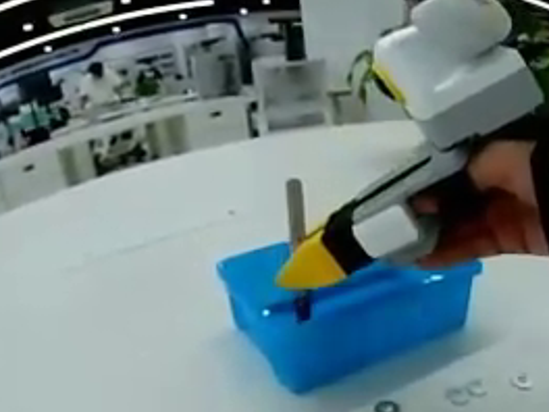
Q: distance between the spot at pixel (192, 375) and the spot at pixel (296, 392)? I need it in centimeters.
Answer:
8.0 centimeters
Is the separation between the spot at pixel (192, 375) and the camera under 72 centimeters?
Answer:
yes
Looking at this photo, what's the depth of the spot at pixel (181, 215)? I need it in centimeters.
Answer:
63.4 centimeters
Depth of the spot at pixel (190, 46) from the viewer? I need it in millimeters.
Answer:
5440 millimeters
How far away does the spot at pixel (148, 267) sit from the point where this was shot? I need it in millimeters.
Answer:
477 millimeters
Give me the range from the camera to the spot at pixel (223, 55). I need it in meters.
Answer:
3.279 meters
